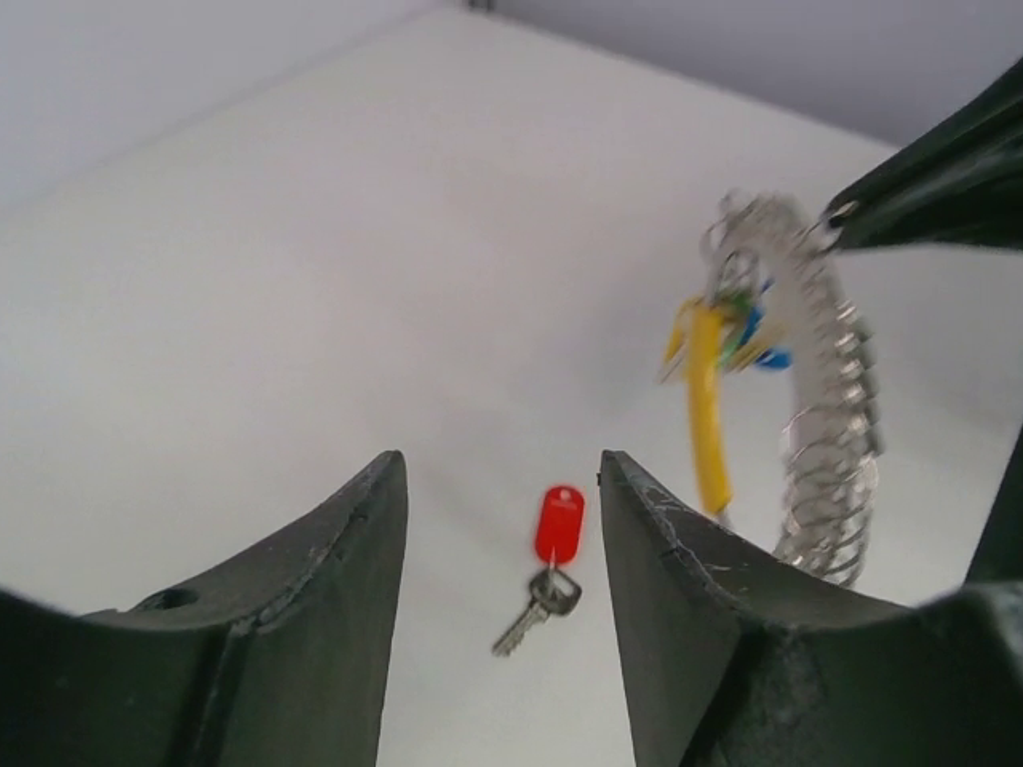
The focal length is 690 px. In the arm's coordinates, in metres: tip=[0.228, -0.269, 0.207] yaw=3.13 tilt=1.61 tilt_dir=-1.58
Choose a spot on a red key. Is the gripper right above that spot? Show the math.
Red key: pixel (560, 510)
Where the gripper would land: (505, 733)
Offset right in the image ~ 0.029 m
Offset up in the image ~ 0.109 m
Image right, in the arm's axes = (cos(yaw), sin(yaw)) = (cos(3.13), sin(3.13)) = (-1.000, 0.012)
Image up, in the arm's axes = (-sin(yaw), cos(yaw)) = (-0.012, -1.000)
Move = offset right * image right + offset up * image up = 0.029 * (-1.000, 0.012) + 0.109 * (-0.012, -1.000) = (-0.030, -0.109) m
New position = tip + move = (0.228, -0.269) + (-0.030, -0.109) = (0.198, -0.378) m
Length of the move = sqrt((-0.030)**2 + (-0.109)**2) = 0.113 m
Lined up (within 0.02 m)? 0.113 >= 0.02, so no
